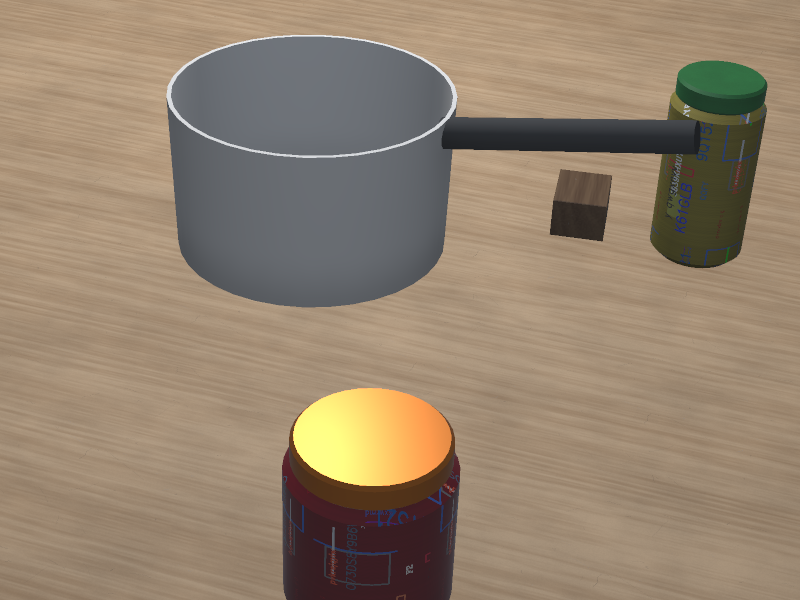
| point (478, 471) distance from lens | 33.9 in |
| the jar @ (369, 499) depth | 27.1 in |
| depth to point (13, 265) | 40.7 in |
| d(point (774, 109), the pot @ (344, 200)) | 19.9 in |
